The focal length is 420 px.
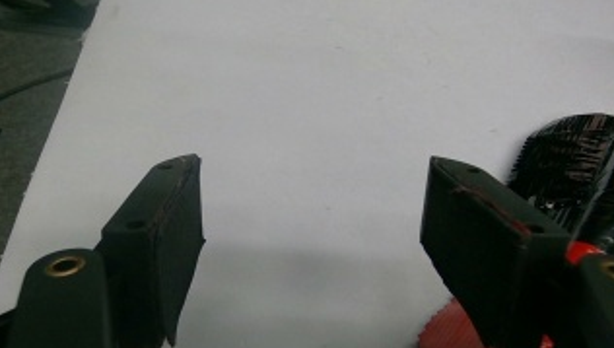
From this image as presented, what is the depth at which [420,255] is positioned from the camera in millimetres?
143

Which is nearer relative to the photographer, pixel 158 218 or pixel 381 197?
pixel 158 218

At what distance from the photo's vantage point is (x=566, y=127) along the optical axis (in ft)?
0.602

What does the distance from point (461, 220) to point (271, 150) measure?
9.1 cm

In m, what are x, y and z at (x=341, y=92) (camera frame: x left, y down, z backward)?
(-0.015, -0.036, -0.189)

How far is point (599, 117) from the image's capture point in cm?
18.2

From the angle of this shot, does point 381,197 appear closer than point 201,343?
No

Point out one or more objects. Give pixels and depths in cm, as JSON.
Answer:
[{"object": "red-and-black packet", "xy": [599, 172], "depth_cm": 14.8}]

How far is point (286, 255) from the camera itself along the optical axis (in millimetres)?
132

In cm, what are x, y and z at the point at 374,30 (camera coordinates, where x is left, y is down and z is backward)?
(-3.6, -7.7, -22.8)

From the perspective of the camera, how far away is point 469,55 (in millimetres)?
230

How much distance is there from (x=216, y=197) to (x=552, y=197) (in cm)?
11.3

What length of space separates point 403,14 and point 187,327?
20.8 cm

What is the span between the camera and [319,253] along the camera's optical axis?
135 millimetres

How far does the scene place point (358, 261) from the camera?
137mm

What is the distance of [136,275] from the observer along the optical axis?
6.4 cm

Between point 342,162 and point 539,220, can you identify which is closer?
point 539,220
